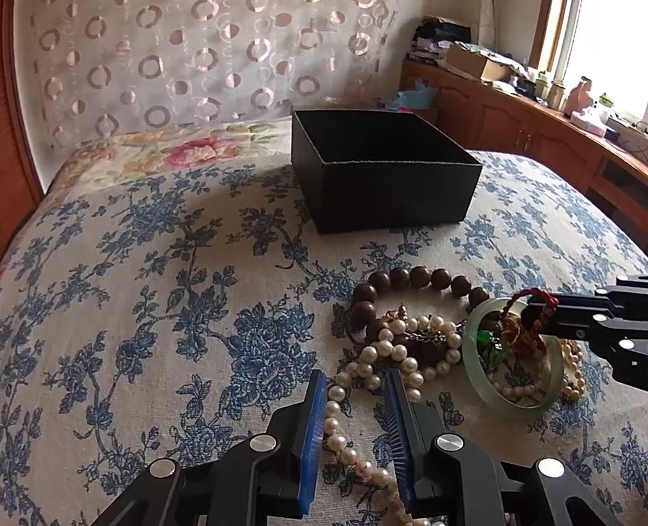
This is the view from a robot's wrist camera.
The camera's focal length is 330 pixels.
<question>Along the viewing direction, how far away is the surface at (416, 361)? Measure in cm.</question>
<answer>approximately 15.5 cm</answer>
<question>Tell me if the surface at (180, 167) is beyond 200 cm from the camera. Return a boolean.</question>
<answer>false</answer>
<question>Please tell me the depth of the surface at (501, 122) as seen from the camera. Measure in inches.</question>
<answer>approximately 53.8 in</answer>
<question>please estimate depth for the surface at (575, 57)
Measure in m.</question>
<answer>approximately 1.231 m</answer>
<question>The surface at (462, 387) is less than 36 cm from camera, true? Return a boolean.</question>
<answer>true</answer>
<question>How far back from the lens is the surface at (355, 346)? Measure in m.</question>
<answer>approximately 0.171 m</answer>
